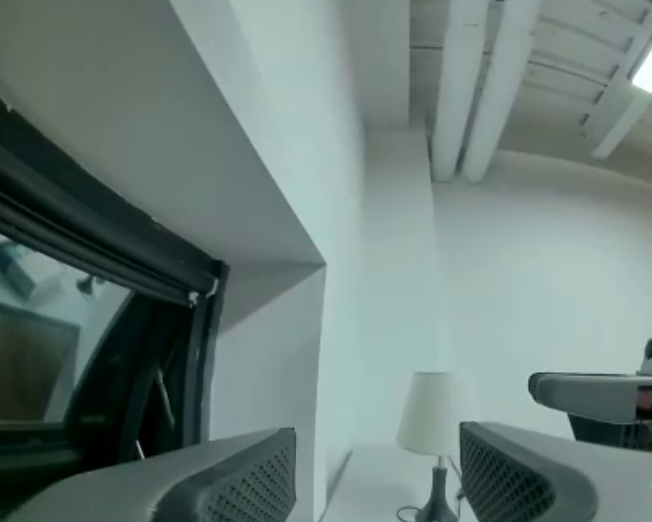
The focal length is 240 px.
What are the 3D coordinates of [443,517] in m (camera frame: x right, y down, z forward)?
(0.231, 0.554, 0.317)

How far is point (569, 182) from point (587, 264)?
68.2 cm

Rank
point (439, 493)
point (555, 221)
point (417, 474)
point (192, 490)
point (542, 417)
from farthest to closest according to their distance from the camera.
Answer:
point (555, 221)
point (542, 417)
point (417, 474)
point (439, 493)
point (192, 490)

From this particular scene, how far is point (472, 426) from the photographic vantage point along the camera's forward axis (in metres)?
0.080

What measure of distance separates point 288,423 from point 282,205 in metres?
0.442

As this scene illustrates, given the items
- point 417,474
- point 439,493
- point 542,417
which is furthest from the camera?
point 542,417

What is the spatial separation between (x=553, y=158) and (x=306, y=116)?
6.810ft

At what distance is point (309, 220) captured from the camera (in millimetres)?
478

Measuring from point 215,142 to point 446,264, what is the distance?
4.175 ft

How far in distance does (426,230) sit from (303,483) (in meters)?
1.192

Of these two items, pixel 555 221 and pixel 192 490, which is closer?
pixel 192 490

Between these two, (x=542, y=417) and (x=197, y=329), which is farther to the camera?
(x=542, y=417)

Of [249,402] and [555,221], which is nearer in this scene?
[249,402]

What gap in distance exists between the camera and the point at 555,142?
4.323 feet

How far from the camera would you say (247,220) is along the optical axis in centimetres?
44.3

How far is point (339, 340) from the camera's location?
692 mm

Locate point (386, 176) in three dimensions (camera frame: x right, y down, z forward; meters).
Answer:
(0.341, -0.507, 1.404)

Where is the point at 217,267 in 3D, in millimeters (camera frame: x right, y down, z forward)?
(-282, 12, 629)

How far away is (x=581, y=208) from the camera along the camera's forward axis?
1161mm

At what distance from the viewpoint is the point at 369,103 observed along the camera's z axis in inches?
53.47

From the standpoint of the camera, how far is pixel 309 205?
47.6 cm

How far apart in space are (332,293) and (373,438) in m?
0.749

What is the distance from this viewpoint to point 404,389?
94.4 cm
